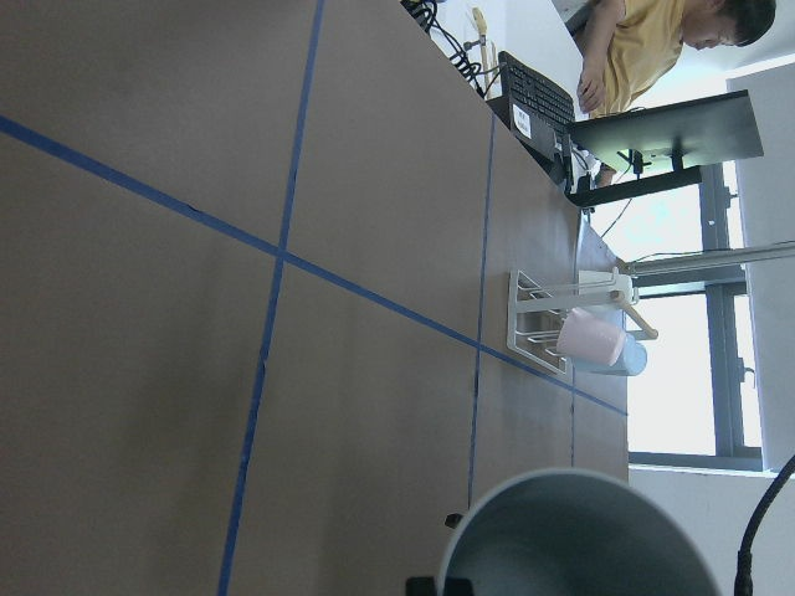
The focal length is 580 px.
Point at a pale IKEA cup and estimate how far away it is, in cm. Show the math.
Position in the image: (589, 338)
Edges: (561, 327), (622, 348)
Size in the image = √((622 − 561)² + (348 − 327)²) = 65 px
True size ≈ 9.3 cm
Distance from the camera = focal length × true size ÷ size in the image = 580 × 9.3 ÷ 65 = 83.0 cm
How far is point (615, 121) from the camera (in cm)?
112.7
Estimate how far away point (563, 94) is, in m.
1.50
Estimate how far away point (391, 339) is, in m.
0.67
